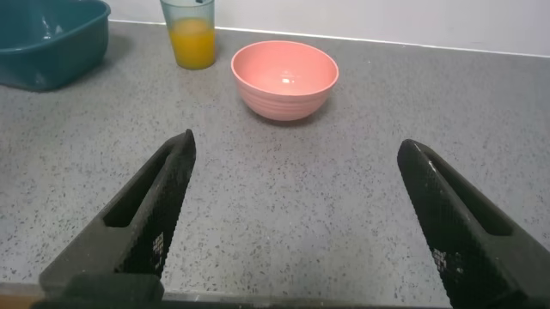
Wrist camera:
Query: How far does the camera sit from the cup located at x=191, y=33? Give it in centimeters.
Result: I'd say 45 centimeters.
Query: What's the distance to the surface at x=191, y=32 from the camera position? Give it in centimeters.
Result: Roughly 45 centimeters.
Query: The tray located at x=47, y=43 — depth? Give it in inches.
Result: The camera is 15 inches from the tray located at x=47, y=43.
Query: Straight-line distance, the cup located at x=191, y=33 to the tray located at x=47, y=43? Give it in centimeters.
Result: Somewhere around 19 centimeters.
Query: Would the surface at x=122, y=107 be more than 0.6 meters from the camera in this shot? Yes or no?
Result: No.
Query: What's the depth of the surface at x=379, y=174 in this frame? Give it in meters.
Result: That's 0.35 meters.
